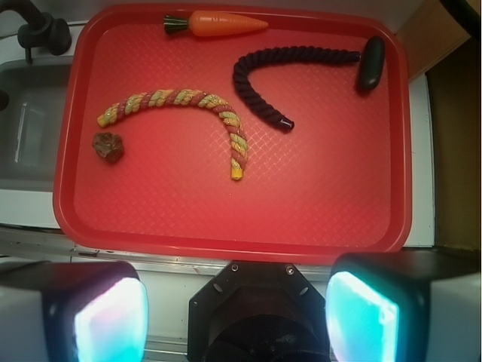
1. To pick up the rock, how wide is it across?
37 mm
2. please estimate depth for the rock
271 mm
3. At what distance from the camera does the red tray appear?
287 mm
